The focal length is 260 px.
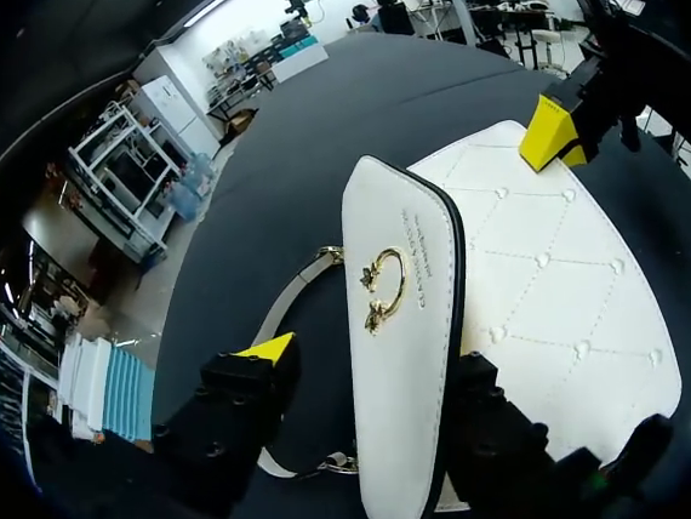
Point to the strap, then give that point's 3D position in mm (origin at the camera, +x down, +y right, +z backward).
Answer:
(287, 296), at (33, -50, -220)

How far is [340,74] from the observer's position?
2.134ft

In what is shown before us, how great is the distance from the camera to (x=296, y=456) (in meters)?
0.137

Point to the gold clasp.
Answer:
[381, 285]

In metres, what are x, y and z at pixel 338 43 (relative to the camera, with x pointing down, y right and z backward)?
(-1.705, -0.058, -1.496)

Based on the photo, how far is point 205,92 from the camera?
4.053 metres

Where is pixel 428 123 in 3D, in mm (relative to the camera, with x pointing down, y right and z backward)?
(-174, 107, -283)

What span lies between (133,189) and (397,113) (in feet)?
11.813

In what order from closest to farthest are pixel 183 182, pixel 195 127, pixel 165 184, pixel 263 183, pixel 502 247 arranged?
pixel 502 247, pixel 263 183, pixel 183 182, pixel 165 184, pixel 195 127

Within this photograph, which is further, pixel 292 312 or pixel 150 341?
pixel 150 341

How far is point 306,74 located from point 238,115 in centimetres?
458.1

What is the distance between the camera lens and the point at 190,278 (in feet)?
1.074

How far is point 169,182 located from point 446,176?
4114mm

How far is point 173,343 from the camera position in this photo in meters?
0.263

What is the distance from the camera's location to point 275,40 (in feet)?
11.207

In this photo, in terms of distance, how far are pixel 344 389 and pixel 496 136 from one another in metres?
0.197

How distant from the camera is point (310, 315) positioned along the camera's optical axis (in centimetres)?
20.1

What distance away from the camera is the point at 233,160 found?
0.558m

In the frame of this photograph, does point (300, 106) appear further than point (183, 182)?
No
